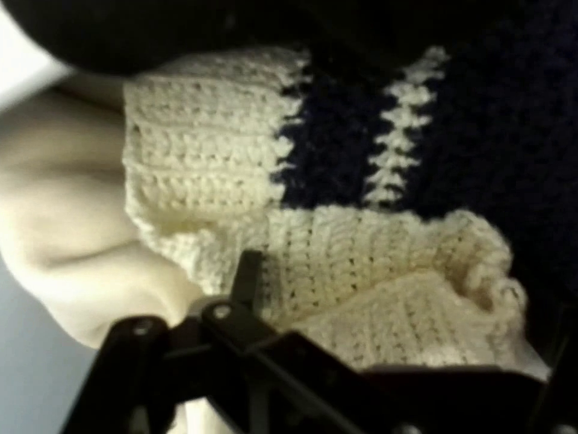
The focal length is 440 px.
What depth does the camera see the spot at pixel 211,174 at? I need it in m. 0.153m
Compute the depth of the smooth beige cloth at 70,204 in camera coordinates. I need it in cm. 20.7cm
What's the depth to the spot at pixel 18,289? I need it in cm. 26.1cm
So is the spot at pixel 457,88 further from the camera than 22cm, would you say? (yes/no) no
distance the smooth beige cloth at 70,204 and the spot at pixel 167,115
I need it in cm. 9.1cm
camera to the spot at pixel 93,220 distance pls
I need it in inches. 8.2in
